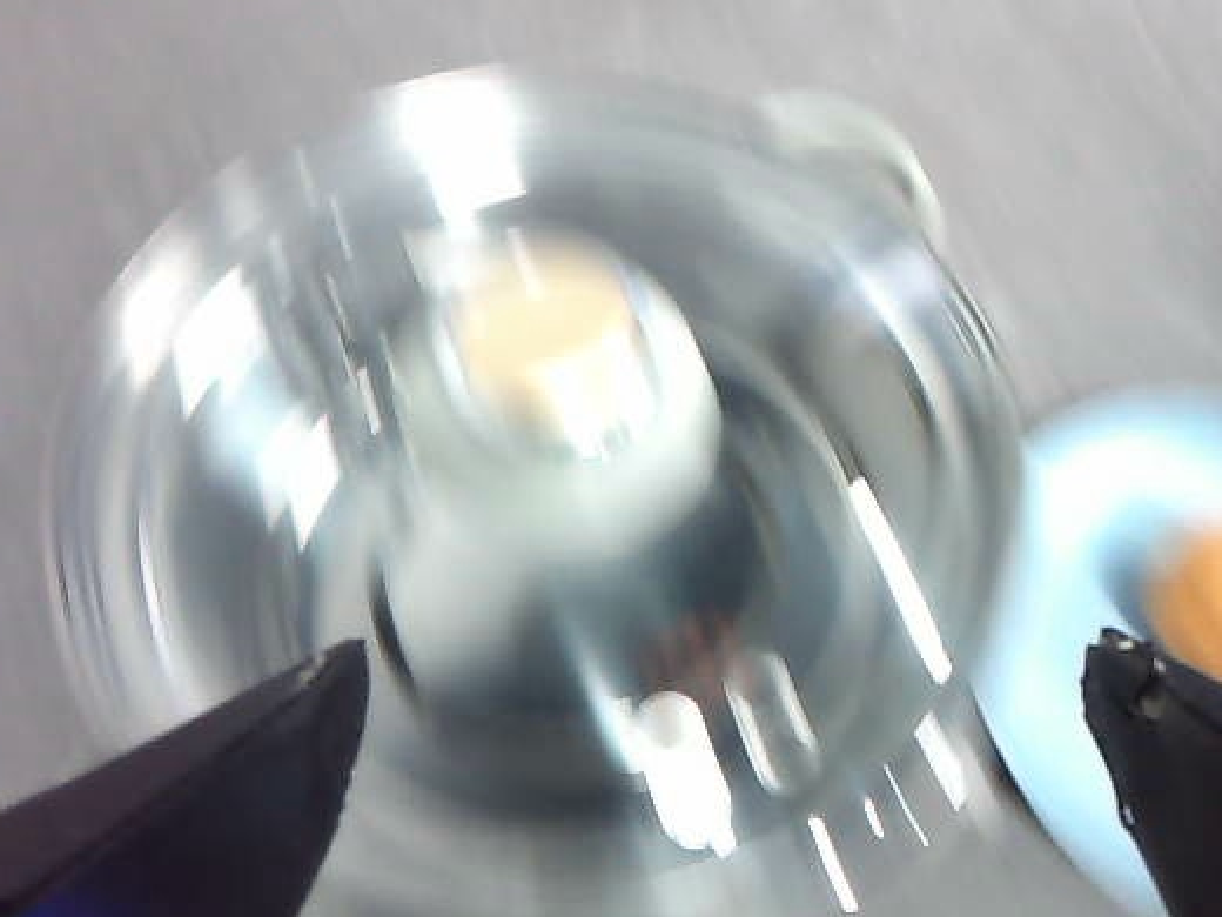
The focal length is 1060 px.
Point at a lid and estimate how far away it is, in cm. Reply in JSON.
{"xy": [581, 393], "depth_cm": 22.9}
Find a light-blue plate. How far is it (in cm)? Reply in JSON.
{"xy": [1129, 469], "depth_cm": 42.8}
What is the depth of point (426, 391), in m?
0.250
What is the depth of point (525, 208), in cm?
32.0
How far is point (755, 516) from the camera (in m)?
0.352
